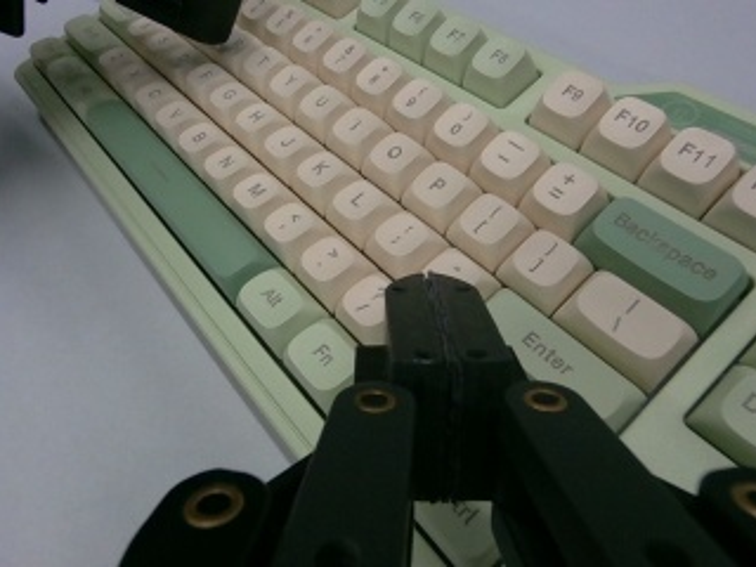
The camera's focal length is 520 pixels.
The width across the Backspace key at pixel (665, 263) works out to 0.018 m.
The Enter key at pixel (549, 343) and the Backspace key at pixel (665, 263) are 0.033 m apart.
